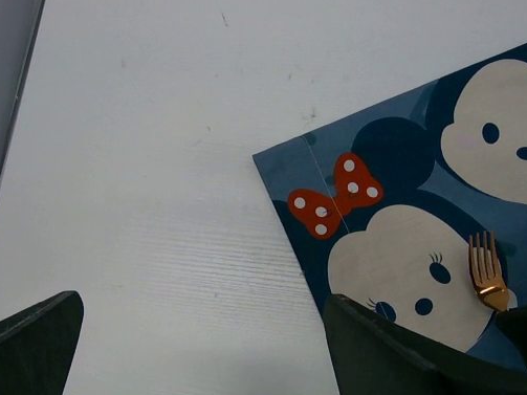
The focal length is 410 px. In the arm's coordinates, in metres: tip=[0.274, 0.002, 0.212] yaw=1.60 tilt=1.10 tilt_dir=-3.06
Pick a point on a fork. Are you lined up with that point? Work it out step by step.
Fork: at (490, 288)
Going straight down, the gripper lands at: (233, 324)
Gap right in the picture ≈ 0.203 m
Gap up in the picture ≈ 0.028 m
Picture right, in the arm's axes = (cos(yaw), sin(yaw)) = (cos(1.60), sin(1.60)) = (-0.029, 1.000)
Picture up, in the arm's axes = (-sin(yaw), cos(yaw)) = (-1.000, -0.029)
Move = gap right * picture right + gap up * picture up = 0.203 * (-0.029, 1.000) + 0.028 * (-1.000, -0.029) = (-0.034, 0.202) m
New position = tip + move = (0.274, 0.002) + (-0.034, 0.202) = (0.240, 0.204) m
Distance to move = sqrt((-0.034)^2 + 0.202^2) = 0.205 m
Lined up (within 0.02 m)? 0.205 >= 0.02, so no
